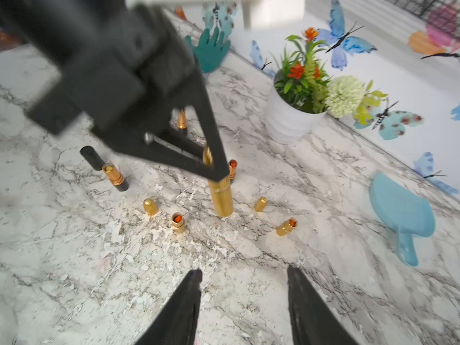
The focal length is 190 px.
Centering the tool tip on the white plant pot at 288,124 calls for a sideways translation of 10 cm right.
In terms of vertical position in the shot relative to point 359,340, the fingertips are further up.
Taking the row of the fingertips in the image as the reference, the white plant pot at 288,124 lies above it.
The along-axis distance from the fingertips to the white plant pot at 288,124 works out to 32 cm.
